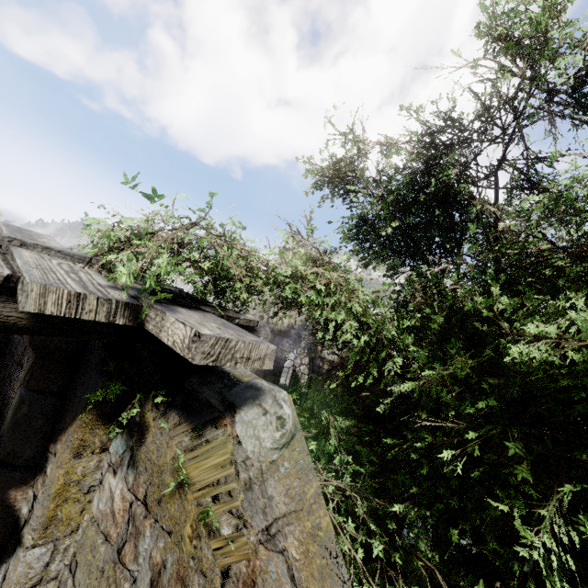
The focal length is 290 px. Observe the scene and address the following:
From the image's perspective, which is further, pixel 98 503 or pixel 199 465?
pixel 98 503

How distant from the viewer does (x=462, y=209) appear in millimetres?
4562

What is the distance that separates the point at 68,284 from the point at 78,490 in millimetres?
2199

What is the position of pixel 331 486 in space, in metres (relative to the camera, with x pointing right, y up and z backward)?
(0.39, -2.00, -3.05)

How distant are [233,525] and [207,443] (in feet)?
1.71

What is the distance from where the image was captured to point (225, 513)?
6.19ft

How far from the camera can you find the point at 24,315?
5.39 ft

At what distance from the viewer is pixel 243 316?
2.82 meters

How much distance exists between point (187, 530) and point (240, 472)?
22.3 inches

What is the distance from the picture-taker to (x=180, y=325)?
61.7 inches

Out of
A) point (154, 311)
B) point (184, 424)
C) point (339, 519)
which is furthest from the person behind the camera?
point (339, 519)

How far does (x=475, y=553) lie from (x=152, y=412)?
4.82 metres

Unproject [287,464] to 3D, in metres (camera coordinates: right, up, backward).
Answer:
(-0.05, -1.30, -2.24)

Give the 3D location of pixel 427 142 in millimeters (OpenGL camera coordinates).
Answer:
(2114, 2390, -4648)

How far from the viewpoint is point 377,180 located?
5.41 metres

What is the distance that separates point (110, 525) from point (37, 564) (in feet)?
2.32

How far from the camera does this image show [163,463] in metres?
2.26

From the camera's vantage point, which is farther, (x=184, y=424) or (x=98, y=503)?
(x=98, y=503)

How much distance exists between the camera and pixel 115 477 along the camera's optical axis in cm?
266

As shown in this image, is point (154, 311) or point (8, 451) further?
point (8, 451)

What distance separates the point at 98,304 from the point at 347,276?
3.21 meters

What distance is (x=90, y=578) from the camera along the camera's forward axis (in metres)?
2.41

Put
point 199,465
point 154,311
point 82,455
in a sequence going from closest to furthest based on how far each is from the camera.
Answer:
point 154,311 → point 199,465 → point 82,455
